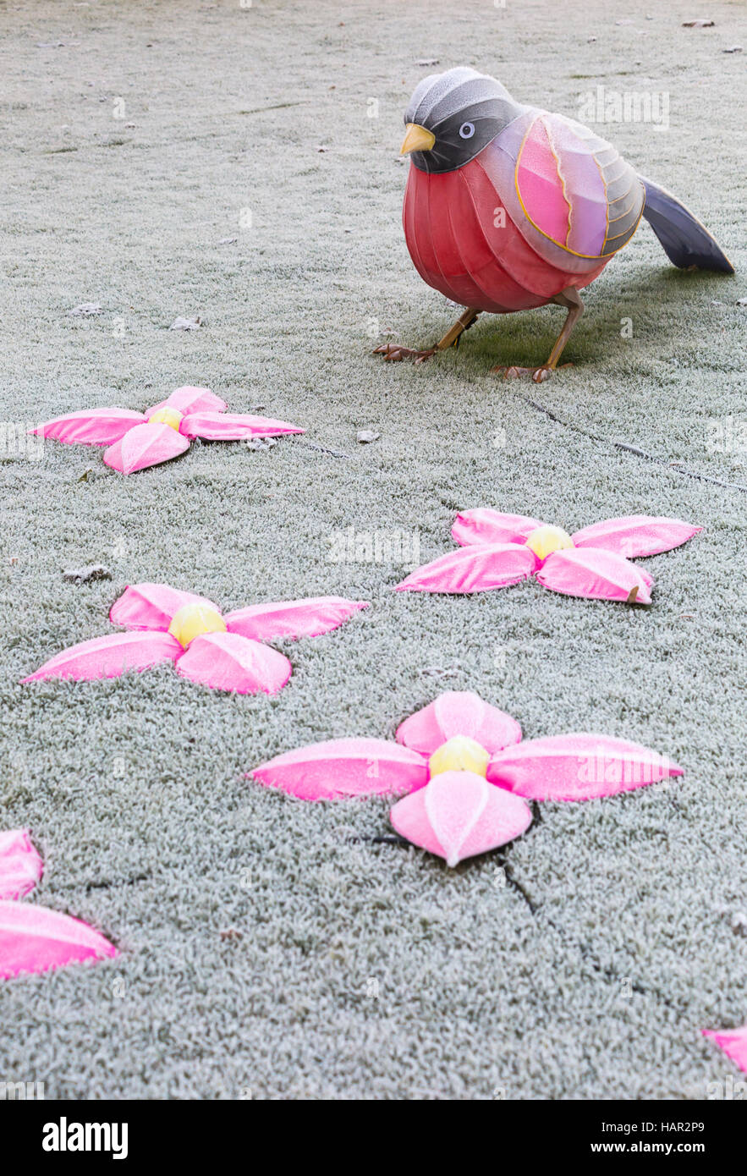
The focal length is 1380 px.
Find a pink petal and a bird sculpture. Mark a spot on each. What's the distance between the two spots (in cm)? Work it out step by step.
Pink petal: at (577, 766), depth ≈ 266.6 cm
Bird sculpture: at (524, 208), depth ≈ 402.1 cm
Difference in the image plane ≈ 145.0 cm
Depth difference = 402.1 − 266.6 = 135.5 cm
Distance = √(difference in the image plane² + depth difference²) = √(145.0² + 135.5²) = 198.5 cm
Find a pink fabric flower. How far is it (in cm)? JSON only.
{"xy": [466, 772], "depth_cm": 261.8}
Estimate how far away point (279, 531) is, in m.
3.52
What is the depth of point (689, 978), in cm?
239.0
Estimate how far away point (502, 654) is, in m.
3.02
